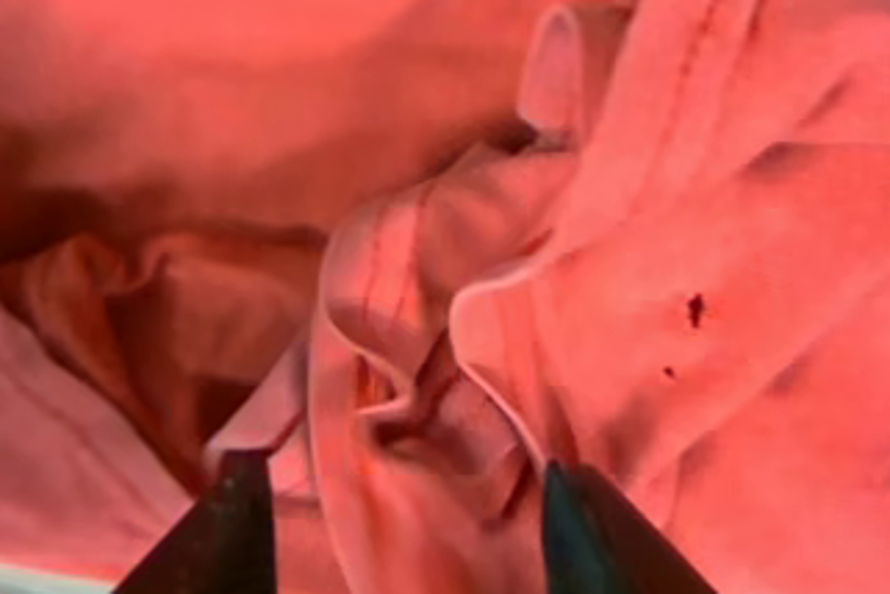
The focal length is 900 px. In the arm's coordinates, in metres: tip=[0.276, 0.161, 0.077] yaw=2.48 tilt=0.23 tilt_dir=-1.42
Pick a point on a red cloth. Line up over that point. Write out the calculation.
Red cloth: pixel (866, 270)
Spot straight below the gripper: (475, 338)
Error right in the picture ≈ 0.054 m
Error up in the picture ≈ 0.013 m
Picture right, in the arm's axes = (cos(yaw), sin(yaw)) = (cos(2.48), sin(2.48)) = (-0.789, 0.614)
Picture up, in the arm's axes = (-sin(yaw), cos(yaw)) = (-0.614, -0.789)
Move = error right * picture right + error up * picture up = 0.054 * (-0.789, 0.614) + 0.013 * (-0.614, -0.789) = (-0.051, 0.023) m
Goal = tip + move = (0.276, 0.161) + (-0.051, 0.023) = (0.225, 0.184) m
Length of the move = sqrt((-0.051)^2 + 0.023^2) = 0.056 m
Lined up already (within 0.02 m)? 0.056 >= 0.02, so no
